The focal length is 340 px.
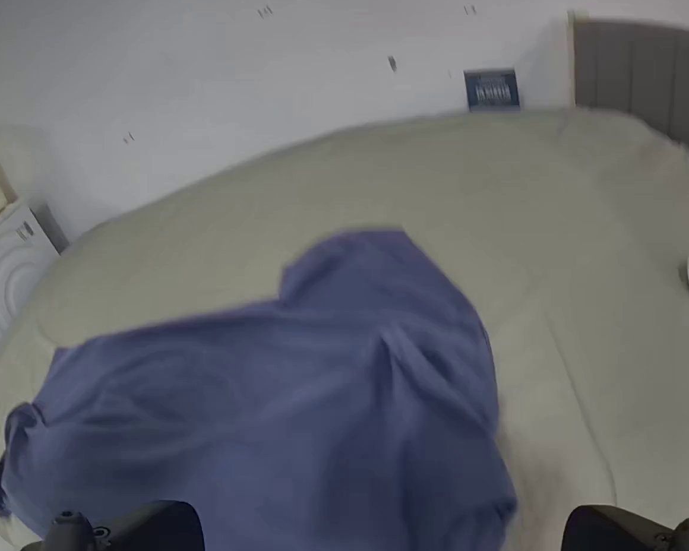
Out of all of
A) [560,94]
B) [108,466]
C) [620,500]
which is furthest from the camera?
[560,94]

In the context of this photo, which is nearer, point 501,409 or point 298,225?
point 501,409

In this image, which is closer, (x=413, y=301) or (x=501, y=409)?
(x=501, y=409)

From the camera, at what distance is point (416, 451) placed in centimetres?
19.4

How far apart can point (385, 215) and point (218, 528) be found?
401mm

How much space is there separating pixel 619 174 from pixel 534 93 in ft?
2.448

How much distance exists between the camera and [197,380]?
30.2 centimetres

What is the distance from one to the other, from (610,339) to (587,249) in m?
0.127

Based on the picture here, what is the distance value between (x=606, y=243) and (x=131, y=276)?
29.63 inches

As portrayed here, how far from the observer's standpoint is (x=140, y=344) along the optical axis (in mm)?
373

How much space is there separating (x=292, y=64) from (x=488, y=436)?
113.7 centimetres

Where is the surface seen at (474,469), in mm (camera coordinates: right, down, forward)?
(79, 117, 171)

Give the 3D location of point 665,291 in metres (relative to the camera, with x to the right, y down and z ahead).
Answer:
(0.315, -0.004, 0.233)

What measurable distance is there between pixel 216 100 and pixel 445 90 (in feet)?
2.444

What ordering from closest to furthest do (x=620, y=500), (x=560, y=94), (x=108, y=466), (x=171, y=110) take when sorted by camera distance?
(x=620, y=500) → (x=108, y=466) → (x=560, y=94) → (x=171, y=110)

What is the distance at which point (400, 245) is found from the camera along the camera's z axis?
0.376 m

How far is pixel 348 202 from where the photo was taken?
0.523m

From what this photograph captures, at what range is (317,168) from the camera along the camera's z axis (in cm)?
71.7

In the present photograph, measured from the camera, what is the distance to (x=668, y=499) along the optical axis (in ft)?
0.361

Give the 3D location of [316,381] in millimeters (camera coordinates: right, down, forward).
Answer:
(-23, 84, 260)

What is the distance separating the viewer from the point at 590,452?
0.520 feet

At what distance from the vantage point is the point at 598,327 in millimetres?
230

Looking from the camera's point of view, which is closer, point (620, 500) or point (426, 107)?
point (620, 500)
